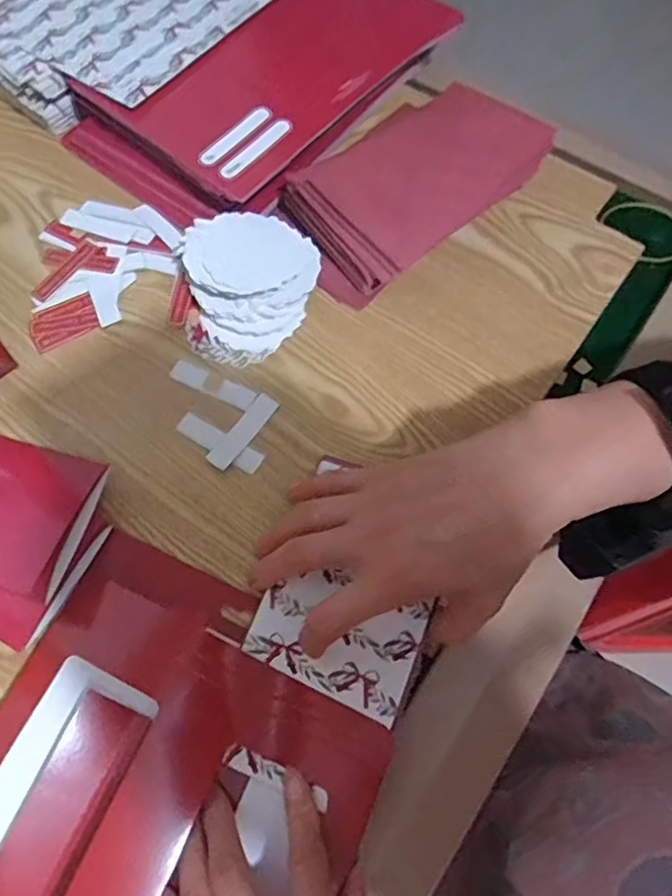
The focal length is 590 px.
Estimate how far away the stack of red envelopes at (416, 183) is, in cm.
42.6
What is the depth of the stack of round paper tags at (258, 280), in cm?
40.0
